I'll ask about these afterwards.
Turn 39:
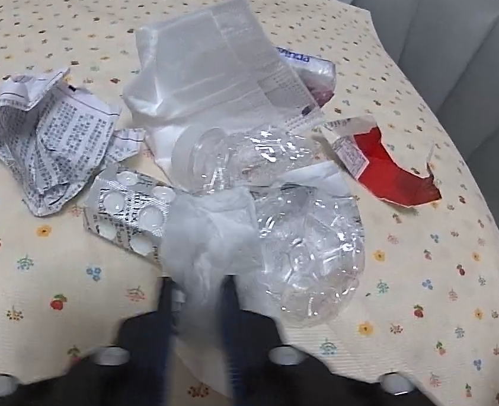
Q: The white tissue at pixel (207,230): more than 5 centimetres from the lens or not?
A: Yes.
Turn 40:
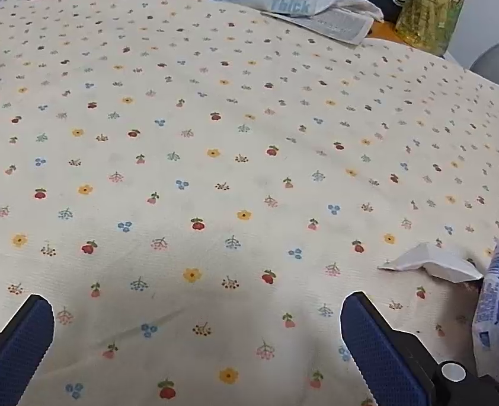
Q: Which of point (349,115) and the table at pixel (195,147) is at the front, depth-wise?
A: The table at pixel (195,147).
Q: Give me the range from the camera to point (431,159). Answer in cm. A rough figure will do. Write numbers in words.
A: Twenty-seven centimetres.
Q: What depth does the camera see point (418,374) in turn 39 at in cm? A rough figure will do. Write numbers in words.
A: Fifteen centimetres.
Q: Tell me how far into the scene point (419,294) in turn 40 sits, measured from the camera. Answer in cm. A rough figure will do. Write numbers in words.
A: Eighteen centimetres.
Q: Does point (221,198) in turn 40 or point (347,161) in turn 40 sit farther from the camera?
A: Point (347,161) in turn 40.
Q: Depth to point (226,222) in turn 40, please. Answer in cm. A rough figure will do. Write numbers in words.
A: Nineteen centimetres.
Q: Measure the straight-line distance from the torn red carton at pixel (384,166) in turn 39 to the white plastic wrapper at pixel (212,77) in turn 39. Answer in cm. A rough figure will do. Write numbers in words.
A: Fifteen centimetres.
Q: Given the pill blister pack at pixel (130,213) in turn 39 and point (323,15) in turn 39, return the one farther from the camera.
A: Point (323,15) in turn 39.
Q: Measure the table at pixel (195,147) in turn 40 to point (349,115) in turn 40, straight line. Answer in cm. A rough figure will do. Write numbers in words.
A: Thirteen centimetres.
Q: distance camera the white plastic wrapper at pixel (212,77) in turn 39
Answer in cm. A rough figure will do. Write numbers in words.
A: Seventeen centimetres.
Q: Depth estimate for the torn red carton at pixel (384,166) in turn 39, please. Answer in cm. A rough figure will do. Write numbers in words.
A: Twenty-five centimetres.
